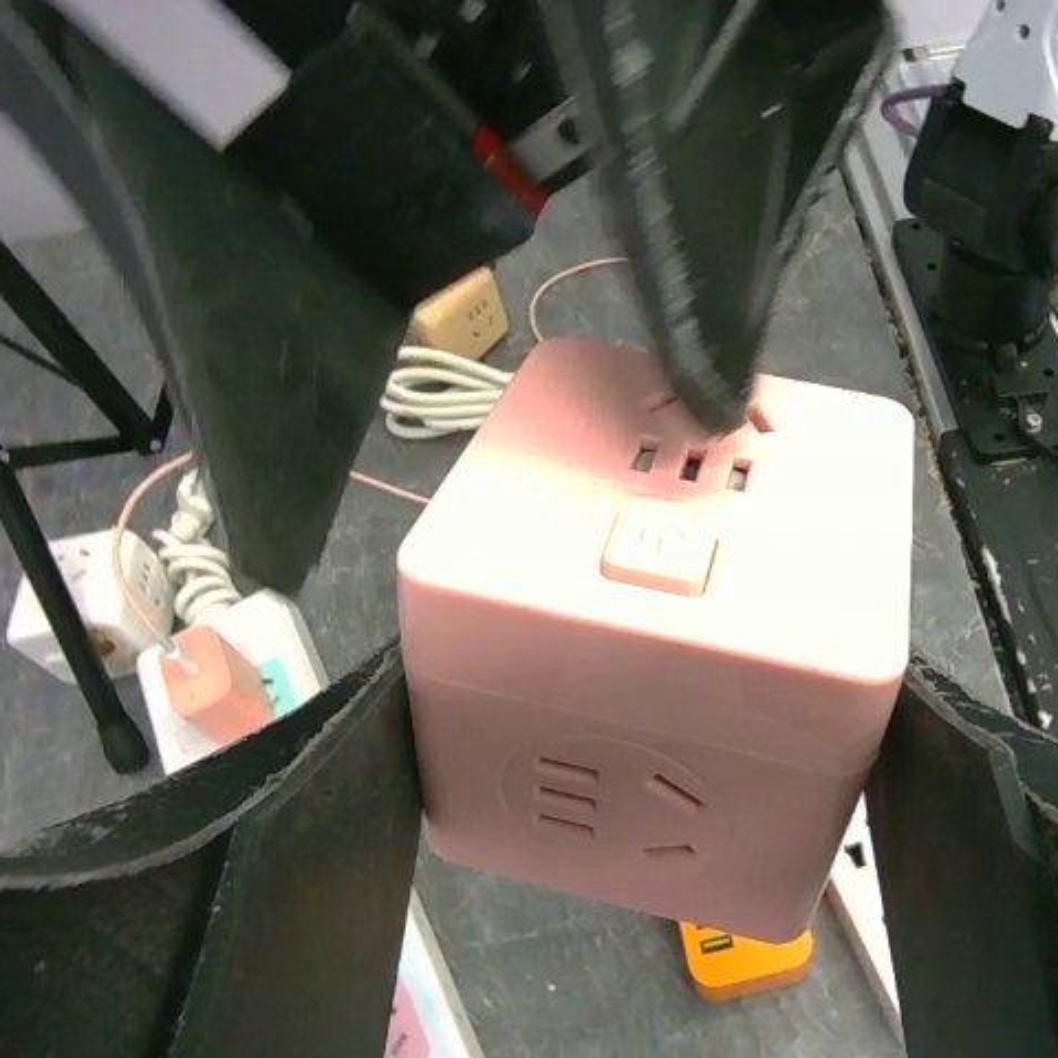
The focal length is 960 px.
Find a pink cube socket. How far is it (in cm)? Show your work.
Location: (655, 571)
Opposite edges: (400, 571), (898, 686)
Span in the image = sqrt((898 - 400)^2 + (686 - 571)^2) = 511 px
Actual span ≈ 5.6 cm
Distance = focal length * actual span / span in the image = 960 * 5.6 / 511 = 10.5 cm
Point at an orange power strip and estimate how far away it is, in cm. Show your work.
Location: (739, 968)
Opposite edges: (685, 960), (806, 971)
Span in the image = sqrt((806 - 685)^2 + (971 - 960)^2) = 121 px
Actual span ≈ 4.8 cm
Distance = focal length * actual span / span in the image = 960 * 4.8 / 121 = 38.1 cm
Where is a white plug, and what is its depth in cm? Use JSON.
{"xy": [122, 638], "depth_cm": 47.2}
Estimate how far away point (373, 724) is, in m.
0.109
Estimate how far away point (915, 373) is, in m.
0.563
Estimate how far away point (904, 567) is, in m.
0.112
